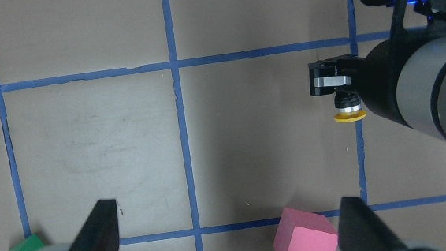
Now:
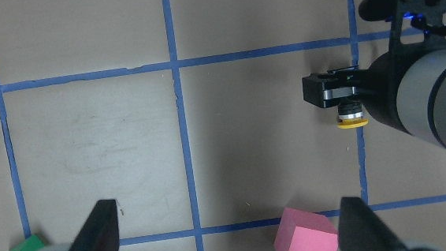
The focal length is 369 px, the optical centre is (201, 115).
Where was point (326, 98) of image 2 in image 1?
moved
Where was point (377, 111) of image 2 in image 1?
moved
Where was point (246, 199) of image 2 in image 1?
[245, 199]
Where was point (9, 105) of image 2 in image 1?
[10, 104]
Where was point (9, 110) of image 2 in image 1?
[9, 110]
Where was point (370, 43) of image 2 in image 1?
[370, 43]
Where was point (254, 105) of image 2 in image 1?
[254, 105]
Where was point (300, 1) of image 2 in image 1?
[300, 1]
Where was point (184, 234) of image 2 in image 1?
[184, 234]
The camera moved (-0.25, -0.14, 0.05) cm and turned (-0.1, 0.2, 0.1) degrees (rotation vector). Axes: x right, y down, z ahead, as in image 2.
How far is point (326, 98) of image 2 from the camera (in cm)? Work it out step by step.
Same point in image 1: it moved, so can't triangulate
Depth ≈ 36.7 cm
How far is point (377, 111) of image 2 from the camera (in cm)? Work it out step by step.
Same point in image 1: it moved, so can't triangulate
Depth ≈ 33.0 cm
